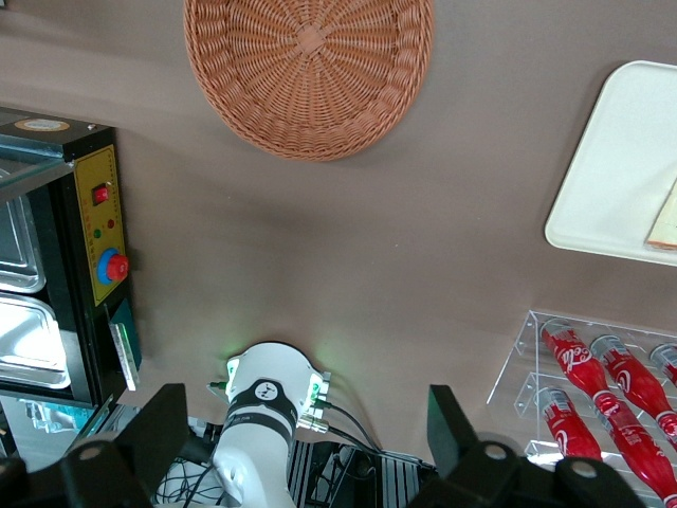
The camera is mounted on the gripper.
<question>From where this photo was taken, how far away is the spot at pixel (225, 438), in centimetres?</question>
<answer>60.7 cm</answer>
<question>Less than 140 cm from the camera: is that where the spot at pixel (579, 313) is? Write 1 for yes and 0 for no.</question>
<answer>1</answer>
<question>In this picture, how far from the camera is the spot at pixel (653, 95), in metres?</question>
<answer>0.531 m</answer>
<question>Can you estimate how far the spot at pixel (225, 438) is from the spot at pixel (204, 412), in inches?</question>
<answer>12.5 in</answer>
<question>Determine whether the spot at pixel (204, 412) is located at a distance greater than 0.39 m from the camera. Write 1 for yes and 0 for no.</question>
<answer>1</answer>
